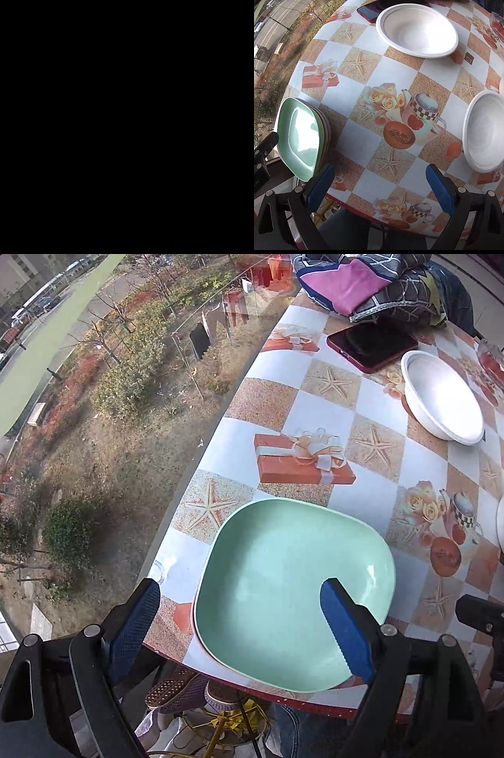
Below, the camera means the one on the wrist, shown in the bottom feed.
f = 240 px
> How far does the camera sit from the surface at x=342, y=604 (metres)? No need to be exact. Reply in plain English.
The surface at x=342, y=604 lies at roughly 0.08 metres from the camera.
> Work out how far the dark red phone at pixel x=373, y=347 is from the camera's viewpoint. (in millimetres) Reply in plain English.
From where the picture was taken, the dark red phone at pixel x=373, y=347 is about 244 millimetres away.
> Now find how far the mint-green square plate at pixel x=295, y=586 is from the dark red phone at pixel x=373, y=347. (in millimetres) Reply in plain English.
The distance from the dark red phone at pixel x=373, y=347 to the mint-green square plate at pixel x=295, y=586 is 320 millimetres.
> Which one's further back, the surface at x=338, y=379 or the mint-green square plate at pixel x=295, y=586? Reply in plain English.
Comparing how far the surface at x=338, y=379 and the mint-green square plate at pixel x=295, y=586 are from the camera, the farther is the surface at x=338, y=379.
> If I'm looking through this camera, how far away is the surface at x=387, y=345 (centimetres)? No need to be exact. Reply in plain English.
In this image, the depth of the surface at x=387, y=345 is roughly 25 centimetres.
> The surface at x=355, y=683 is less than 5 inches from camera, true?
No.
